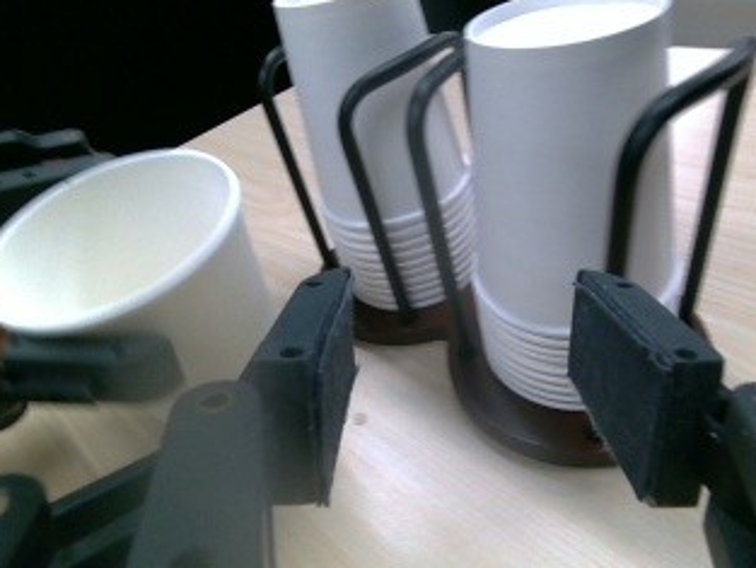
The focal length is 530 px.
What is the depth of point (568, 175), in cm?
14.3
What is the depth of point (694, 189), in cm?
30.7
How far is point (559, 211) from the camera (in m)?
0.15
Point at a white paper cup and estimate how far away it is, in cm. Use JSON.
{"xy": [121, 259], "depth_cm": 19.1}
